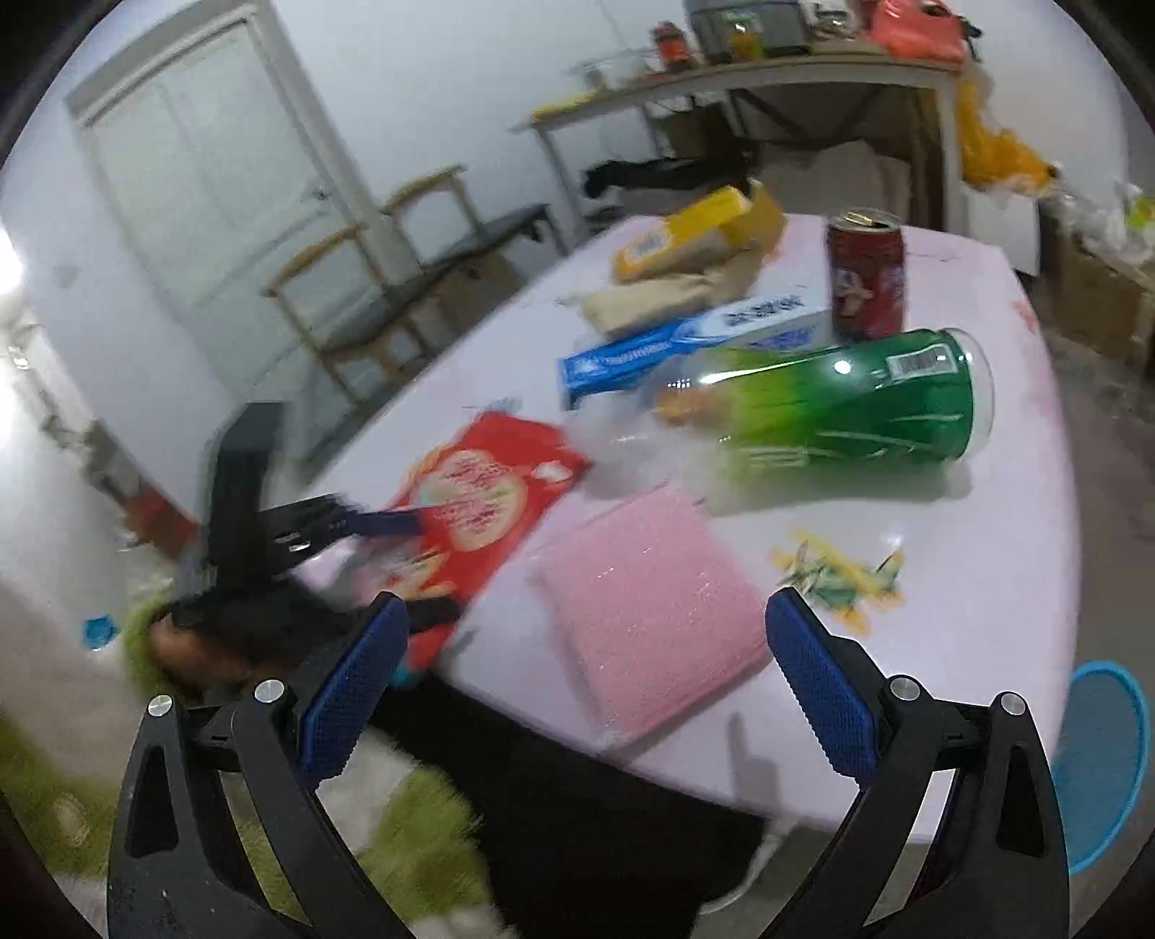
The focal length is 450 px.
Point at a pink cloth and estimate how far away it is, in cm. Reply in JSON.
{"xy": [668, 633], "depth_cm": 20.9}
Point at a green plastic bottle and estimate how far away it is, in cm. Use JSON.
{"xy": [908, 396], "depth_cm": 17.7}
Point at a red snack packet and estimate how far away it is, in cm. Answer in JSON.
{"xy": [487, 487], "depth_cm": 33.2}
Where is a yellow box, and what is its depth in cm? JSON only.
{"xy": [728, 223], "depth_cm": 29.7}
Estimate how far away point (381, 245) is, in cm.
134.0
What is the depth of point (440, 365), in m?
0.545
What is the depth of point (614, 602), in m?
0.231
